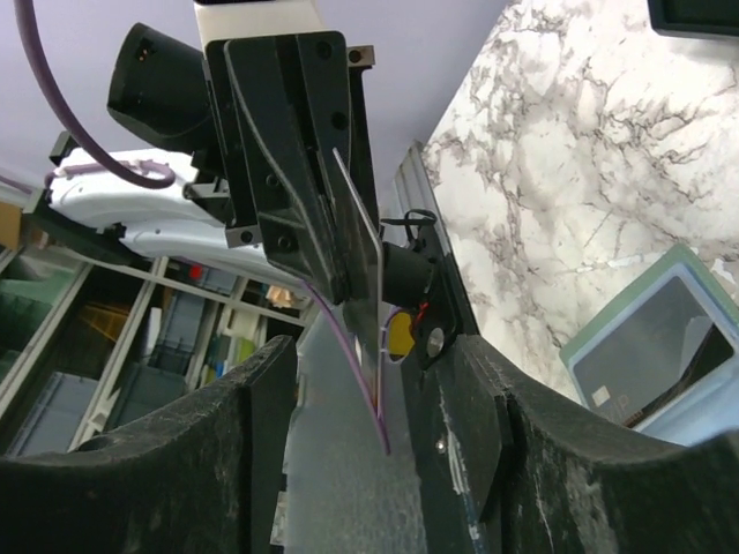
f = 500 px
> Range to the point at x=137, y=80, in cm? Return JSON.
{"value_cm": 28.3}
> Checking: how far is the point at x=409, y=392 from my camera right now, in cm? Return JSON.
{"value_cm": 51.4}
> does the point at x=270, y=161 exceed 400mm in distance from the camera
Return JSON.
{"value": false}
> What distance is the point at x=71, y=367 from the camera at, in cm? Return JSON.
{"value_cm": 226.1}
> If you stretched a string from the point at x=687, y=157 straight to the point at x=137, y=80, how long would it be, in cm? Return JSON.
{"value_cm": 31.8}
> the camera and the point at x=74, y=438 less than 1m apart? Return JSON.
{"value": false}
